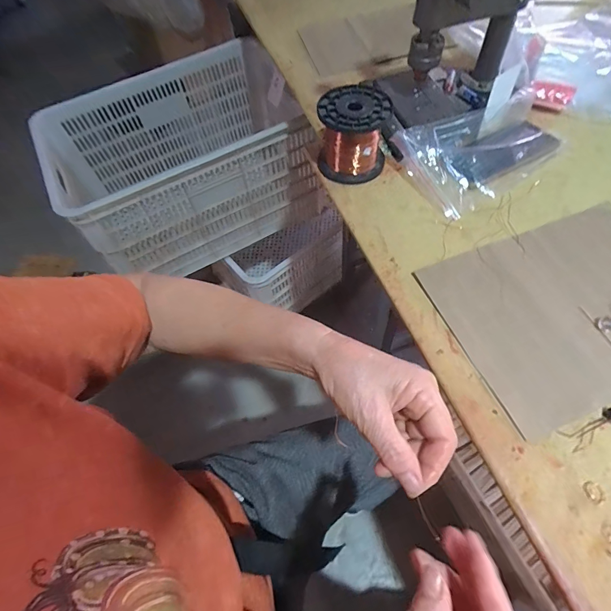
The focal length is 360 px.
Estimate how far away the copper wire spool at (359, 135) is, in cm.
51.0
